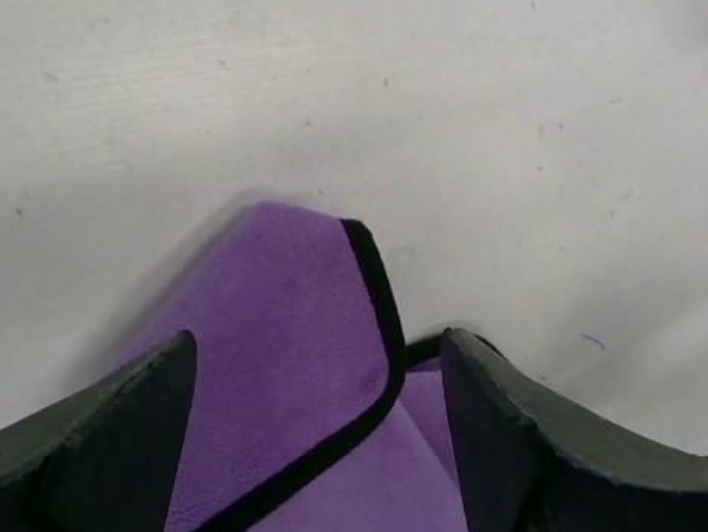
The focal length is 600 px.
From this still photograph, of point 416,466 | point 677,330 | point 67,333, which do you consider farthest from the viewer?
point 677,330

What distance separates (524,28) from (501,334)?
0.164 m

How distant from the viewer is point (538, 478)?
7.9 centimetres

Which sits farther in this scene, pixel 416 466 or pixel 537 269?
pixel 537 269

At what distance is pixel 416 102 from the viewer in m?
0.285

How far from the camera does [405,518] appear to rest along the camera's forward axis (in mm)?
255

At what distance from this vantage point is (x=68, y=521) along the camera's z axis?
7.9cm

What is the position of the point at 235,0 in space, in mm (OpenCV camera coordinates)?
(-48, -107, 238)

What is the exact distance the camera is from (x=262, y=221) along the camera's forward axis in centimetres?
23.5

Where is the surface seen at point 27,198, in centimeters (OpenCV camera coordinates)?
(-11.7, -2.4, 21.4)

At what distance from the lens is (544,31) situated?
317 millimetres

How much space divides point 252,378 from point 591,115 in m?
0.246

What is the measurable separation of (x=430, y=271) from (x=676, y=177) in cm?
19.9

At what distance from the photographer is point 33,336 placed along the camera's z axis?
0.728 ft

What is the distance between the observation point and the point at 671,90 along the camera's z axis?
373mm

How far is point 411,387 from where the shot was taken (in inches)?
11.29

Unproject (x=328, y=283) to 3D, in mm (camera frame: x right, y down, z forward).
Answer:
(-10, 7, 236)

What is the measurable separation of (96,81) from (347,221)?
0.352 ft

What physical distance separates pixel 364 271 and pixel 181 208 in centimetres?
7.7

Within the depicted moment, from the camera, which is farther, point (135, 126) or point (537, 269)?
point (537, 269)

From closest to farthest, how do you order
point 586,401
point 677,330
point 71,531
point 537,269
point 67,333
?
point 71,531 < point 67,333 < point 537,269 < point 586,401 < point 677,330

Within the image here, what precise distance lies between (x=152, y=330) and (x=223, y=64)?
10.9 cm

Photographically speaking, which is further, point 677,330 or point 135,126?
point 677,330
